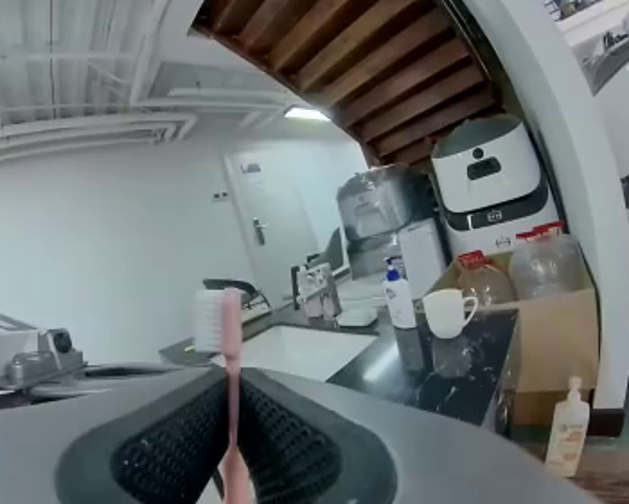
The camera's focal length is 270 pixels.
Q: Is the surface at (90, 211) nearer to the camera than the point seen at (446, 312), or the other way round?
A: The point seen at (446, 312)
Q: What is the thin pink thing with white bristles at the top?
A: It is a toothbrush.
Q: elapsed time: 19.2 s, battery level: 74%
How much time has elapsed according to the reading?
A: The elapsed time is 19.2 s.
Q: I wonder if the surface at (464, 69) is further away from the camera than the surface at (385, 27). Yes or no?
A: Yes
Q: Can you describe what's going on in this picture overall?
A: A gripper holds a pink toothbrush upright in front of a dark countertop with a sink, a mug and some bottles. Behind it are a white wall and a door, with the underside of a wooden staircase overhead. On the right, large clear plastic bottles sit in a cardboard box near a white and black machine.
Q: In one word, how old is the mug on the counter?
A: Unknown
